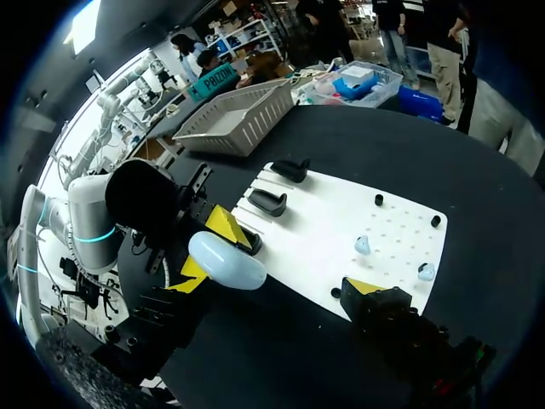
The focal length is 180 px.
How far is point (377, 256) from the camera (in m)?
0.170
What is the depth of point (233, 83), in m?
1.110
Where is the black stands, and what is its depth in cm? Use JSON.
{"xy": [268, 201], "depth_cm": 23.2}
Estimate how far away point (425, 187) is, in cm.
18.6
